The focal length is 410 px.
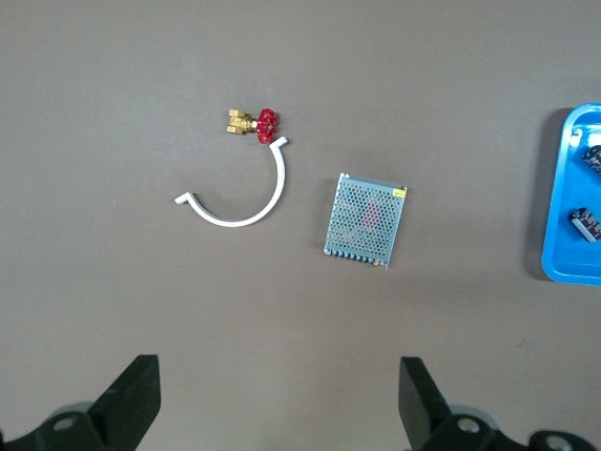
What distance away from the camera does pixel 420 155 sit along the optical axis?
24.55 inches

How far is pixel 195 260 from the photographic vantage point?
67.3 centimetres

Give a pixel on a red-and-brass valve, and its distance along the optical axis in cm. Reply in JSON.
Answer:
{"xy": [254, 125], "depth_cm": 61.3}

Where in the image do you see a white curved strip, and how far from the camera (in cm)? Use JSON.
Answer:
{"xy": [237, 223], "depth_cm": 63.7}

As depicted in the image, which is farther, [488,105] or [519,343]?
[519,343]

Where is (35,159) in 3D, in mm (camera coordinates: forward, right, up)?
(667, -435, 109)

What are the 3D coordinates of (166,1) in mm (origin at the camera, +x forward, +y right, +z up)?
(617, -204, 341)

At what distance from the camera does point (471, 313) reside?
2.141 feet

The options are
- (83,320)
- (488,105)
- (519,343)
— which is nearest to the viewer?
(488,105)

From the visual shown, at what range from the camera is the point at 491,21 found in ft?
1.932

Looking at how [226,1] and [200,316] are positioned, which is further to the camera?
[200,316]

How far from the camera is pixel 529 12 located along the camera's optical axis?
0.583 meters

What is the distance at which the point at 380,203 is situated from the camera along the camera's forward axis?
0.600 meters

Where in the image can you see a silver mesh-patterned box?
(366, 219)

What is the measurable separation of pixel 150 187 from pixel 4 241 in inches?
10.87

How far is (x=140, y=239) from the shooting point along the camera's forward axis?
0.675 metres

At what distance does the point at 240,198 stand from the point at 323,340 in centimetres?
27.1

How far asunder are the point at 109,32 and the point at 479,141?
59.5 centimetres

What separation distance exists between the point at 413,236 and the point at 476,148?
6.43 inches

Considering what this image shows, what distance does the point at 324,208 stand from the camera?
2.119 feet
